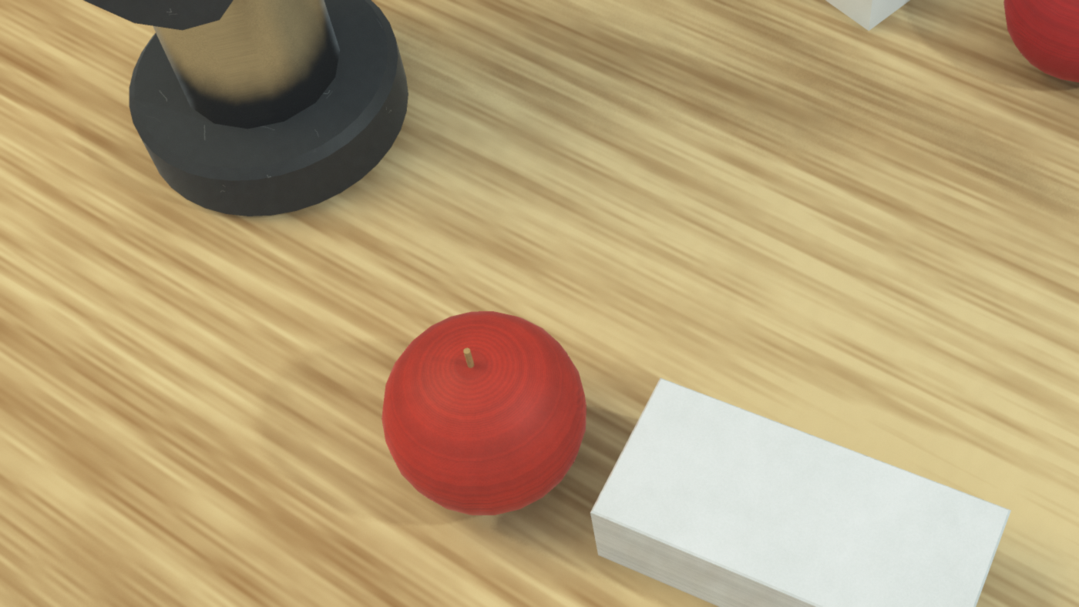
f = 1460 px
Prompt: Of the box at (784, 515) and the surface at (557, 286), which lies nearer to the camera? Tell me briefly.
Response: The box at (784, 515) is nearer.

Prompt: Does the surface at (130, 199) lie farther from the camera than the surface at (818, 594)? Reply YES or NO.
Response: YES

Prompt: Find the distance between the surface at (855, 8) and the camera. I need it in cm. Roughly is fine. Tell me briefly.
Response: That's 70 cm.

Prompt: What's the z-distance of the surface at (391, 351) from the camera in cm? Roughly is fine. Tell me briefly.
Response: Close to 63 cm.

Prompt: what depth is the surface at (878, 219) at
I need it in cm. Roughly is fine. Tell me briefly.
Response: That's 64 cm.

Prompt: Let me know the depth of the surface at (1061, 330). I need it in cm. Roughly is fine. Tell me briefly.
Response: The camera is 60 cm from the surface at (1061, 330).

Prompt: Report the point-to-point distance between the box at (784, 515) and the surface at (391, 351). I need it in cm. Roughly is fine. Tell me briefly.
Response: About 19 cm.

